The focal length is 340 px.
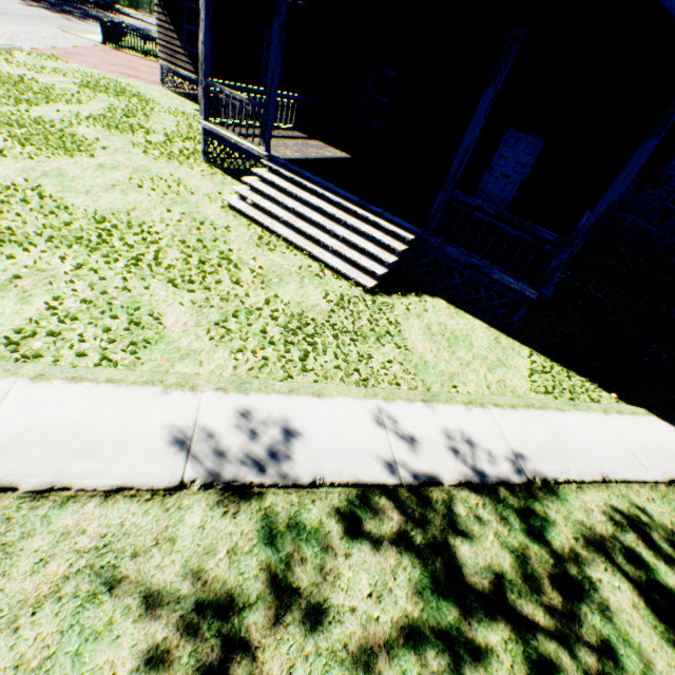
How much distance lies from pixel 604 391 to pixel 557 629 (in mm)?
4843

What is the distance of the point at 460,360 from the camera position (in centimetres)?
595

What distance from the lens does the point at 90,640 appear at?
2.24 m

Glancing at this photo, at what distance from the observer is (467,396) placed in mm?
5141

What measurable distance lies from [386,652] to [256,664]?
978 mm

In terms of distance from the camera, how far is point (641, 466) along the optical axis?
16.2 ft

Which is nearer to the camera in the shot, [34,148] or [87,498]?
[87,498]

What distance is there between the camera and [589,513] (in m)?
4.06

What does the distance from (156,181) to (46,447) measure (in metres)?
7.41

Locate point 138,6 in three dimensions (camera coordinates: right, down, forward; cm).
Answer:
(-4024, -6692, 6831)

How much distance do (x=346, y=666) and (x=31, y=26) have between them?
3389cm

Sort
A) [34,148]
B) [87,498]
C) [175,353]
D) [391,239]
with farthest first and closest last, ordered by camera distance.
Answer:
1. [34,148]
2. [391,239]
3. [175,353]
4. [87,498]

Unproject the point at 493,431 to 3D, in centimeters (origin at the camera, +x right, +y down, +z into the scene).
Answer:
(216, 131, 469)

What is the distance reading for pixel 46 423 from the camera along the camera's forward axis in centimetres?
323

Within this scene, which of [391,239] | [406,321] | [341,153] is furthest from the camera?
[341,153]

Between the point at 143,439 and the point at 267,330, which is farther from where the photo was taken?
the point at 267,330

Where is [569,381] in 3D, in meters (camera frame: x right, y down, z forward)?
(4.35, 0.82, 6.35)

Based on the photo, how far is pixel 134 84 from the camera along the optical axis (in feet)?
52.7

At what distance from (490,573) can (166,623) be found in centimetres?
283

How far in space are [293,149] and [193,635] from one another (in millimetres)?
11201

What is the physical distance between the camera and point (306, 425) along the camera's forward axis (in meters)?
3.97

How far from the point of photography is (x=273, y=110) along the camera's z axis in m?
8.37

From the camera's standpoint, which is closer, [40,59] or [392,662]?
[392,662]
